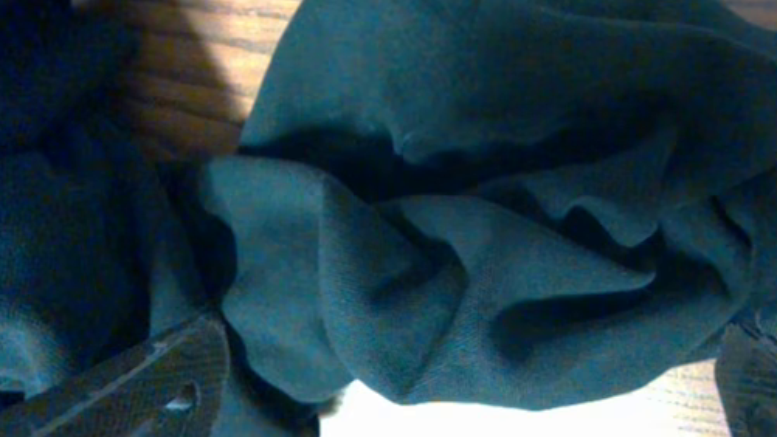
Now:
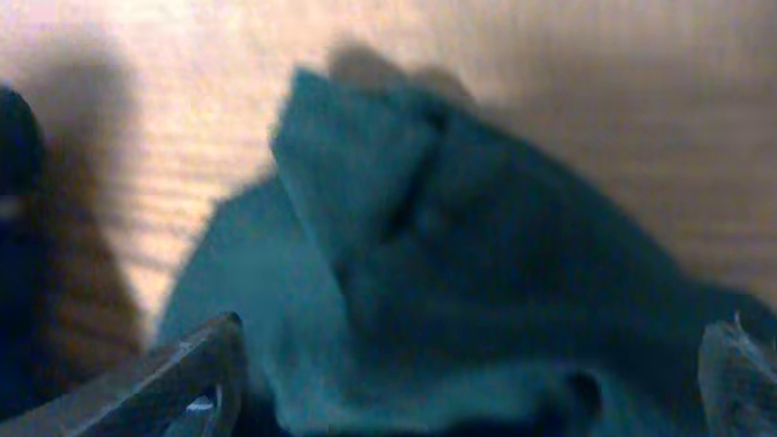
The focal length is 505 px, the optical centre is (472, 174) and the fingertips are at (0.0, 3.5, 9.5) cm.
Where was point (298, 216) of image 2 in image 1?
out of view
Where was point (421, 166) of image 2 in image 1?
out of view
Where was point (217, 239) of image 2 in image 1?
out of view
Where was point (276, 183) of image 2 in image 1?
out of view
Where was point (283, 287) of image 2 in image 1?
[391, 39]
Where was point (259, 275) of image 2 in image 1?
[366, 31]
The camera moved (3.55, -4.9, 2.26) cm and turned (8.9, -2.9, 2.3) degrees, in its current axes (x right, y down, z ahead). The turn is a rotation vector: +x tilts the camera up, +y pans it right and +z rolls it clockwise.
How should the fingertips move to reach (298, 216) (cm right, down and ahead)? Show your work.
In image 1: out of view, so can't triangulate
Depth by eye ≈ 13.8 cm
Right of the camera = (x - centre x) * depth / focal length = (298 - 472) * 13.8 / 505 = -4.8 cm
Down from the camera = (y - centre y) * depth / focal length = (216 - 174) * 13.8 / 505 = 1.1 cm
From the fingertips = (right, down, depth) - fingertips = (-4.8, 1.1, 13.8) - (0.0, 3.5, 9.5) = (-4.8, -2.4, 4.3) cm
Between the fingers? no
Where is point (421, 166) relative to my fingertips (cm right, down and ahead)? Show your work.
In image 1: out of view, so can't triangulate
Depth by eye ≈ 13.4 cm
Right of the camera = (x - centre x) * depth / focal length = (421 - 472) * 13.4 / 505 = -1.4 cm
Down from the camera = (y - centre y) * depth / focal length = (166 - 174) * 13.4 / 505 = -0.2 cm
From the fingertips = (right, down, depth) - fingertips = (-1.4, -0.2, 13.4) - (0.0, 3.5, 9.5) = (-1.4, -3.7, 3.9) cm
Between the fingers? no
